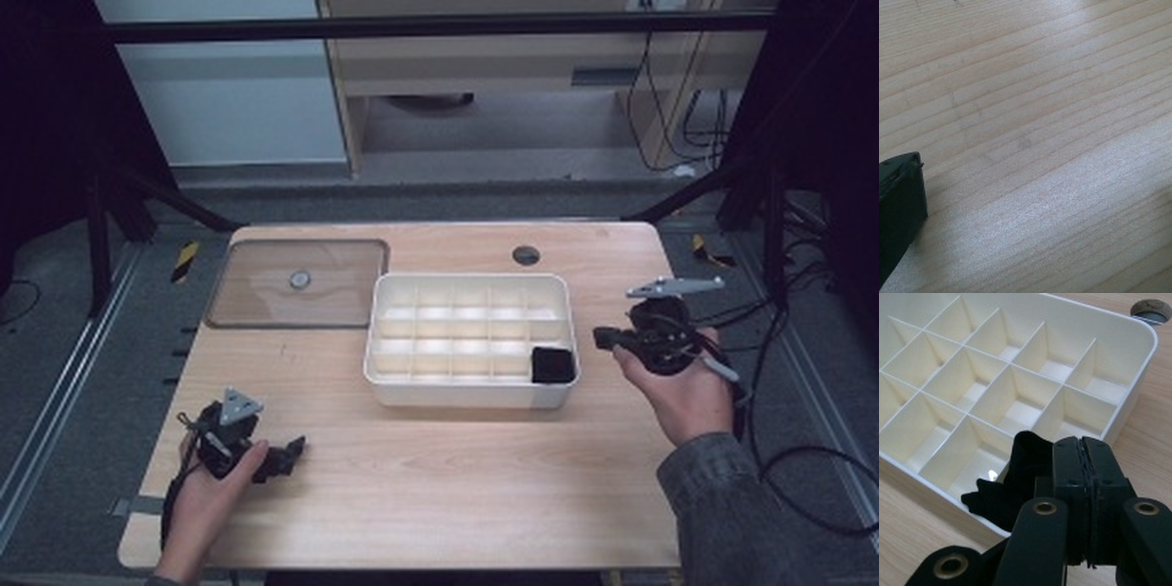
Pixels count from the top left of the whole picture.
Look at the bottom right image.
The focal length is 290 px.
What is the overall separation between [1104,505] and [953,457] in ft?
0.661

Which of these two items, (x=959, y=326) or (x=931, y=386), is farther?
(x=959, y=326)

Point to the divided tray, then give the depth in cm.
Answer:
[1117,409], 19.3 cm

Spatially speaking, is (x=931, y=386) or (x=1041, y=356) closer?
(x=931, y=386)

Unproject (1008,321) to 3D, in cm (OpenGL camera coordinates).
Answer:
(-1.8, 13.1, -32.9)

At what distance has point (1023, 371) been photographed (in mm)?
269

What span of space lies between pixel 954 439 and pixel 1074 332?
0.497 feet

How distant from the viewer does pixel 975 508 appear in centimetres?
17.5

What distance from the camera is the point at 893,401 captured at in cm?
32.6

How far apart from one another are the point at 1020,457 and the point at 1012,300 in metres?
0.181

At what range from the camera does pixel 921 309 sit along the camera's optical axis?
369 millimetres

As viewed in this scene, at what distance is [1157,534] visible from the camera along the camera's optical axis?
59 mm

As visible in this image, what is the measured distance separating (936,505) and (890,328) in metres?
0.218

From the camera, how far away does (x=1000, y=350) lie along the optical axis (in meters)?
0.349

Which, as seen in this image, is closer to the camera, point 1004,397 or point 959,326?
point 1004,397

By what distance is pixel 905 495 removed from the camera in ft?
0.925

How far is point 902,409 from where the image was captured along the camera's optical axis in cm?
26.8

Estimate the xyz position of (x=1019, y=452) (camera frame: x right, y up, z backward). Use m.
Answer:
(-0.004, -0.009, -0.209)
